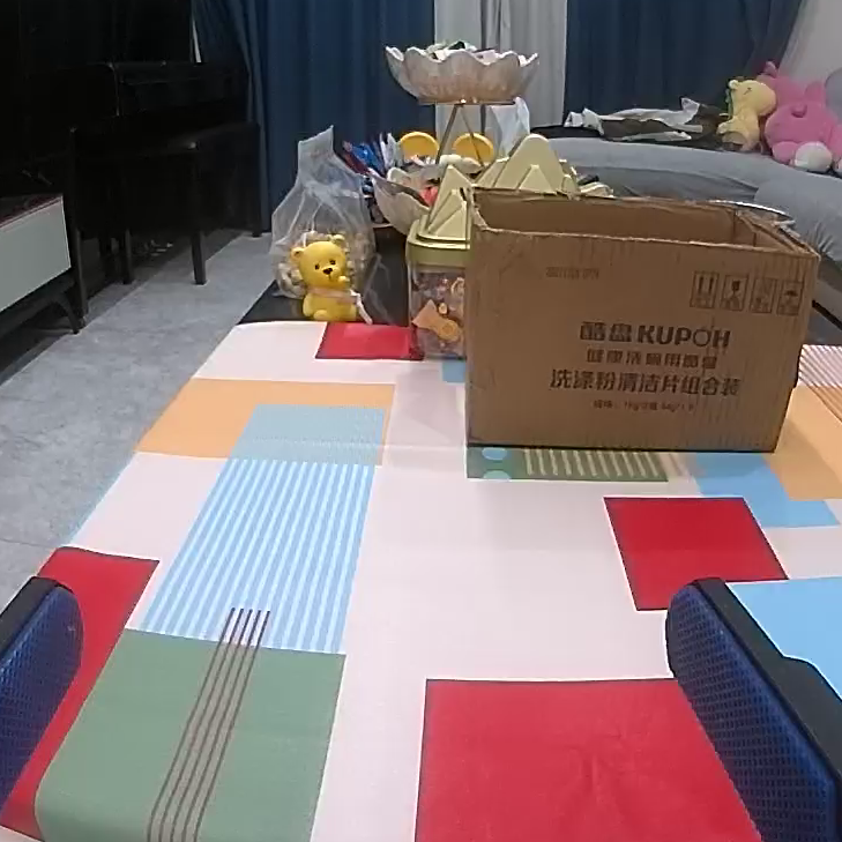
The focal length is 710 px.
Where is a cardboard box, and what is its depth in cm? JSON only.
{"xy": [616, 322], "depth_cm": 42.8}
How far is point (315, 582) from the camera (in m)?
0.357
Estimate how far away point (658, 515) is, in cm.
40.1
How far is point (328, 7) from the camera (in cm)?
257.8
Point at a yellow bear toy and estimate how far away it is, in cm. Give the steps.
Pixel: (321, 260)
Endpoints: (315, 239), (332, 321)
Size in the image = sqrt((332 - 315)**2 + (321 - 239)**2) = 84 px
Real size ~ 8.3 cm
Distance from the camera = focal length * real size / size in the image = 710 * 8.3 / 84 = 70.2 cm
